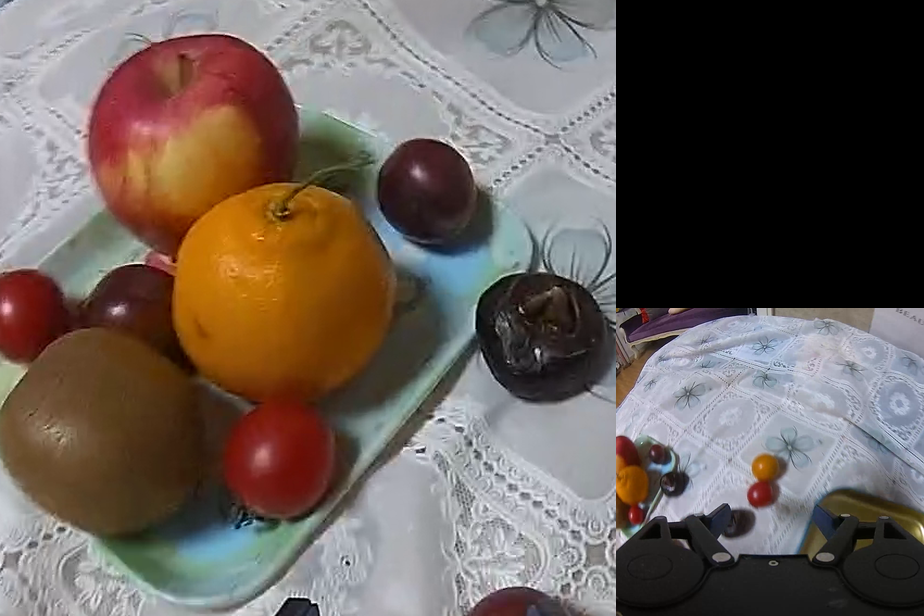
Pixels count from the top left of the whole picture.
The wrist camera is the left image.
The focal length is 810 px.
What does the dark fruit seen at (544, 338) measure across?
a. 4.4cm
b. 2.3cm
a
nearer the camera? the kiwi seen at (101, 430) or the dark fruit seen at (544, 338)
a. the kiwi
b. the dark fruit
a
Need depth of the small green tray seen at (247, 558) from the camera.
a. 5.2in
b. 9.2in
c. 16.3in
b
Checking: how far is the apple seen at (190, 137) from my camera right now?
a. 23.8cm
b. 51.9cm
a
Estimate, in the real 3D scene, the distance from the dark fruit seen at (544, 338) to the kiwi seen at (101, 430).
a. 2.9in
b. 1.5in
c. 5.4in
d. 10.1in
c
